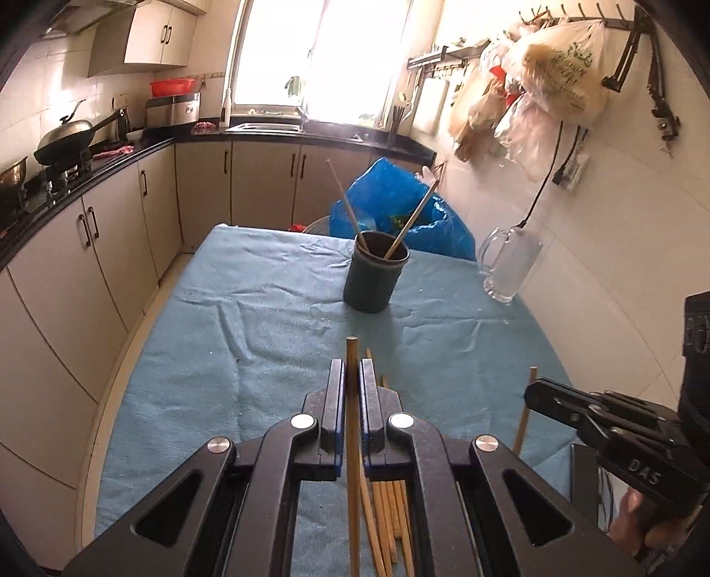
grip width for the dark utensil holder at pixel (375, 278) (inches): 3
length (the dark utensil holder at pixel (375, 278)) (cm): 13
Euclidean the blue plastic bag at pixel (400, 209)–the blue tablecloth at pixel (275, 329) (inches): 25
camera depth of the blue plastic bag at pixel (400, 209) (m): 0.83
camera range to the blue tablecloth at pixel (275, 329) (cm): 35
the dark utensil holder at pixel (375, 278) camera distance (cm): 37
